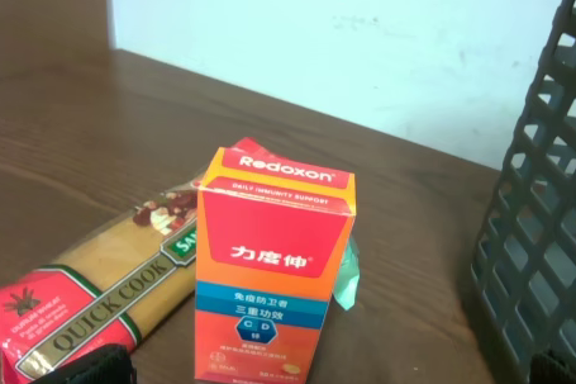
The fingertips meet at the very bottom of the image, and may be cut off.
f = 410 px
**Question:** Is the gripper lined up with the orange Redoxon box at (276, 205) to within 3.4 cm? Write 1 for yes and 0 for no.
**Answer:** 1

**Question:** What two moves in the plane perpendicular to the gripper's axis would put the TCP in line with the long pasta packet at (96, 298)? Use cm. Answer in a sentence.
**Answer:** The in-plane displacement from the gripper axis to the long pasta packet at (96, 298) amounts to 14.3 cm to the left and 7.8 cm down.

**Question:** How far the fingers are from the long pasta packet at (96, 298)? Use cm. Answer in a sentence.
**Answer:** The straight-line distance between the gripper tips and the long pasta packet at (96, 298) is 21.0 cm.

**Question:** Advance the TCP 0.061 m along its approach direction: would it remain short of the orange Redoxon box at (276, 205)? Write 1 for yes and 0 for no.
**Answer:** 1

